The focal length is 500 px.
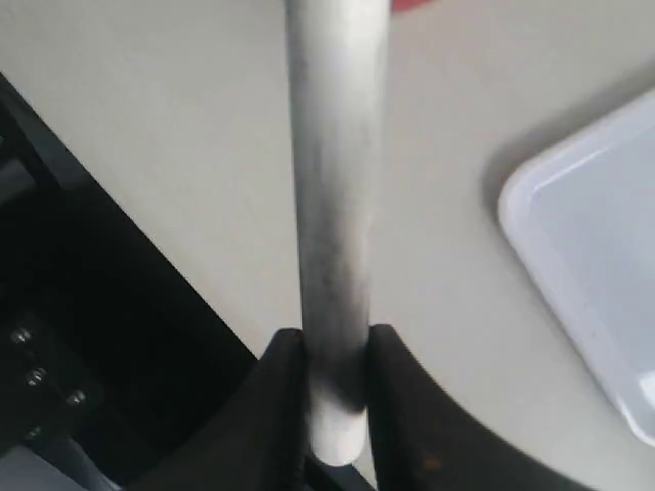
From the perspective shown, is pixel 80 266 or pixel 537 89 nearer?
pixel 537 89

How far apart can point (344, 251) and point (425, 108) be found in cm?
22.0

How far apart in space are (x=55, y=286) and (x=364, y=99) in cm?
30.8

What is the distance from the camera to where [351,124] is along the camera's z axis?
3.34 inches

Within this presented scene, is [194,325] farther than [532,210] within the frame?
Yes

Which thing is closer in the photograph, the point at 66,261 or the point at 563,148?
the point at 563,148

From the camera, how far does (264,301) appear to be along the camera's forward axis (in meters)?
0.320

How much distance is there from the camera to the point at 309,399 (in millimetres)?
111

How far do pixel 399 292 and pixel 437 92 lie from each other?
0.121m

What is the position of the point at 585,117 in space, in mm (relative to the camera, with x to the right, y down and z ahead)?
(146, -62, 286)

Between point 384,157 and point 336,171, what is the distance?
0.218 m

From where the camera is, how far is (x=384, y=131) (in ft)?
0.984

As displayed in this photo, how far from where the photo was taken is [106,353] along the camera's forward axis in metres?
0.323

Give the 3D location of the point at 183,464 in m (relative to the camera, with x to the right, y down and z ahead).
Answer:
(-0.019, 0.032, 0.067)

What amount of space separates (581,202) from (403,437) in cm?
25.5

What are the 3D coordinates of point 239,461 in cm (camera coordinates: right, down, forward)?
(-1.1, 3.1, 6.7)

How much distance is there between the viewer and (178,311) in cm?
32.8

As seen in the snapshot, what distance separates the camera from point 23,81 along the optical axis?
0.324 m

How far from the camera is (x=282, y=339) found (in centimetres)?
10.9

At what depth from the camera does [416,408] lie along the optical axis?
8.1 cm

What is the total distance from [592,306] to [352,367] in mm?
235
